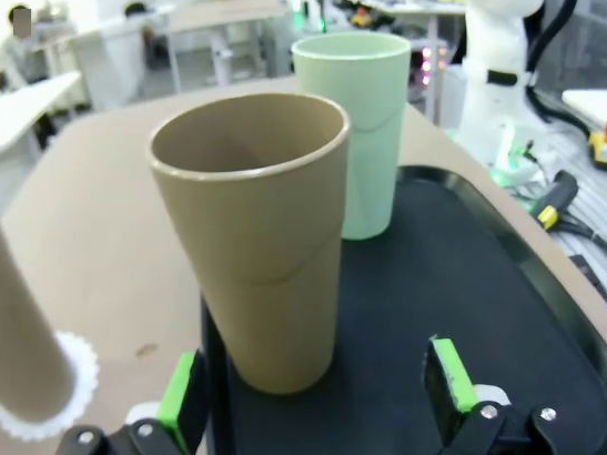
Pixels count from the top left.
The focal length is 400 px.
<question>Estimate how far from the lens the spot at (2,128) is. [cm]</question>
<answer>78.6 centimetres</answer>
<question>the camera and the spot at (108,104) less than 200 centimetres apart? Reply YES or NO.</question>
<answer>NO</answer>
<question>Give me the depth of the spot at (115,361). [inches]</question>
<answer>10.2 inches</answer>
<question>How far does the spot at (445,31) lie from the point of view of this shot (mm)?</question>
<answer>2387 millimetres</answer>
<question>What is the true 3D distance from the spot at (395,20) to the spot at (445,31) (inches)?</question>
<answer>26.9 inches</answer>
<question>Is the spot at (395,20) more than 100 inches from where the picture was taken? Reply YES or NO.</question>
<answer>NO</answer>
